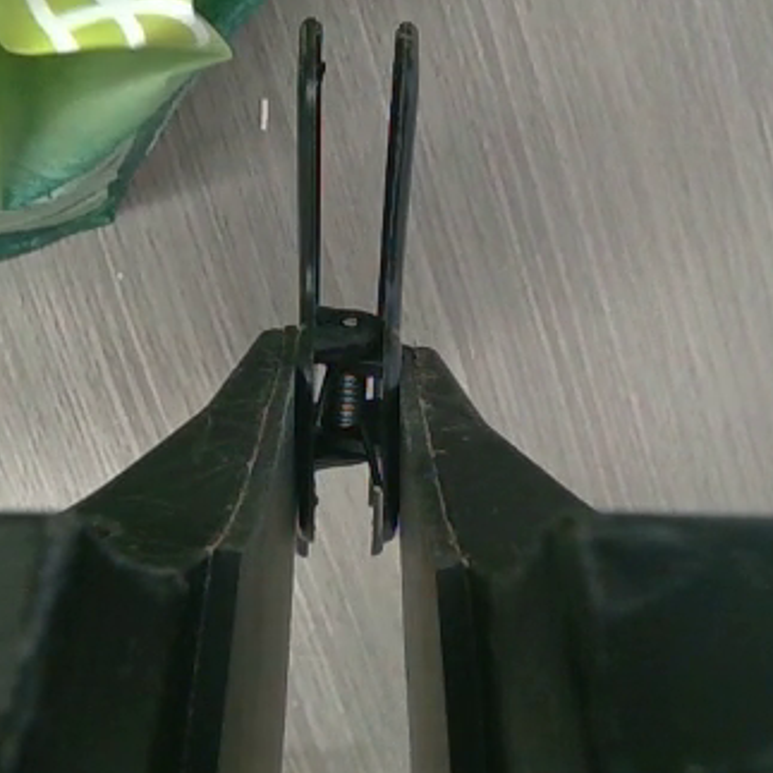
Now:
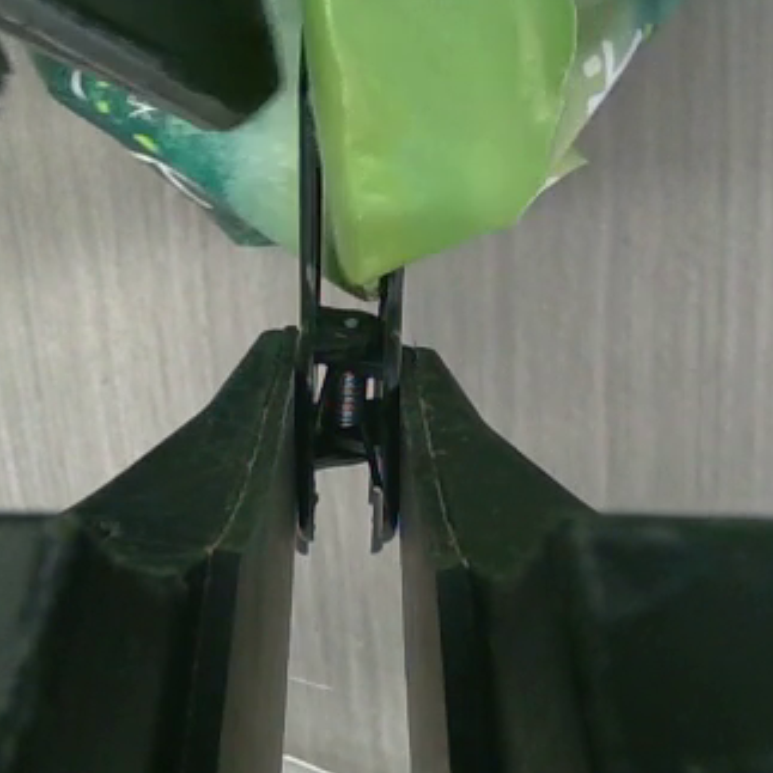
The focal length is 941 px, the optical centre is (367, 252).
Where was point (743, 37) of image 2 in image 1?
out of view
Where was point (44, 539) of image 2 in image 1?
on the gripper
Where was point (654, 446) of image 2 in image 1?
[502, 328]
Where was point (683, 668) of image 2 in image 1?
on the gripper
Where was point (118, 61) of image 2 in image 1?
moved
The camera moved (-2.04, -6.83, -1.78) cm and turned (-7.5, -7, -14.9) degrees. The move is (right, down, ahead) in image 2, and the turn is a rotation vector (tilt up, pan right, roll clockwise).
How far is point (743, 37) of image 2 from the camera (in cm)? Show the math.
In image 1: out of view, so can't triangulate
Estimated depth ≈ 30.4 cm
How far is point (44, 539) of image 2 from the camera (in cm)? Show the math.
In image 1: it moves with the camera, so can't triangulate
Estimated depth ≈ 3.6 cm
